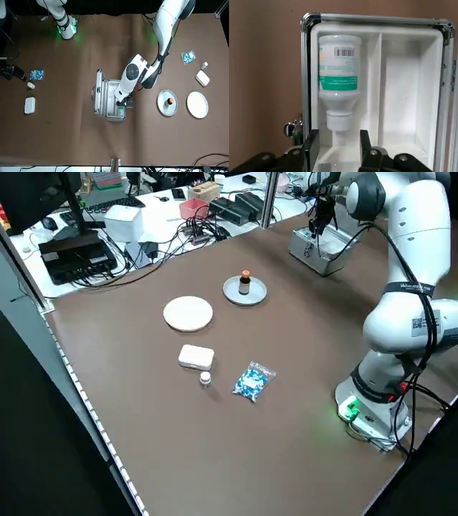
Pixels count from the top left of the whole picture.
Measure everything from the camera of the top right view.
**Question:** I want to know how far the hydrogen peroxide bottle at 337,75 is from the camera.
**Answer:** 6.4in

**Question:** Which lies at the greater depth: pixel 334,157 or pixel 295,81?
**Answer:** pixel 295,81

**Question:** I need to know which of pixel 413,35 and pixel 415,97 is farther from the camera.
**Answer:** pixel 415,97

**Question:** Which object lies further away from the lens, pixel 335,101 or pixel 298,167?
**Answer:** pixel 335,101

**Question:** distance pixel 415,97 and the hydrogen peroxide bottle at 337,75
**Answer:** 4.6in

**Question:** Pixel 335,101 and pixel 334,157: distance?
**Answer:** 2.7in

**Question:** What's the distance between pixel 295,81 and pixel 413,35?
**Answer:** 7.7in

